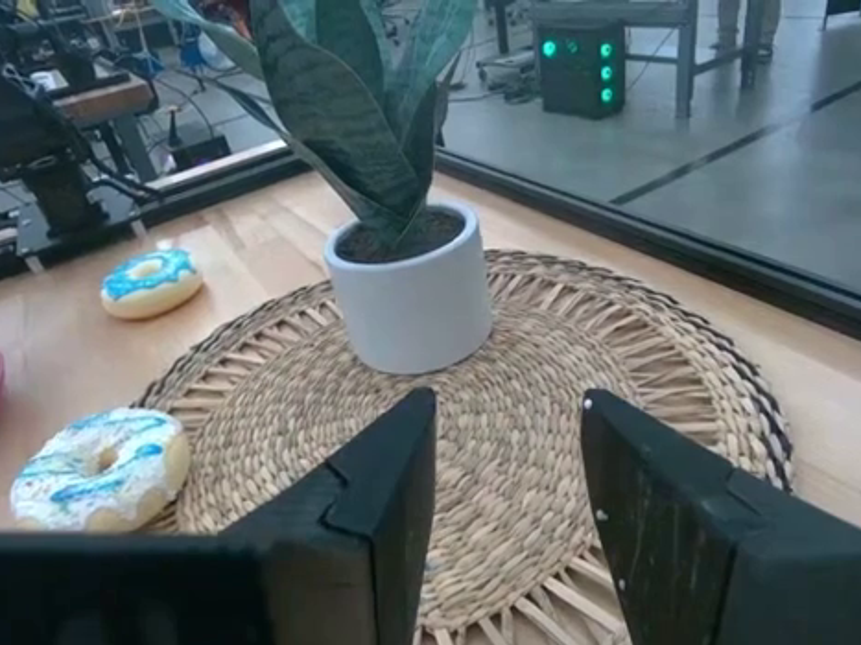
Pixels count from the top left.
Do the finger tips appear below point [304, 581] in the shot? No.
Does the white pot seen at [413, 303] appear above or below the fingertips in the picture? Above.
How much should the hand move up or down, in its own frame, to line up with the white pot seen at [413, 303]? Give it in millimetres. 51 mm down.
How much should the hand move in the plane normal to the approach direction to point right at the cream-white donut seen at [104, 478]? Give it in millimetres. 184 mm to the left and 117 mm down.
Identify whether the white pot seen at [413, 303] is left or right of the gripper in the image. Left.
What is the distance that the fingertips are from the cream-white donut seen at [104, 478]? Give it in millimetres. 265 mm.
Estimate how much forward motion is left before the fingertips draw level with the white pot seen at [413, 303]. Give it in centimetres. 22.8 cm.
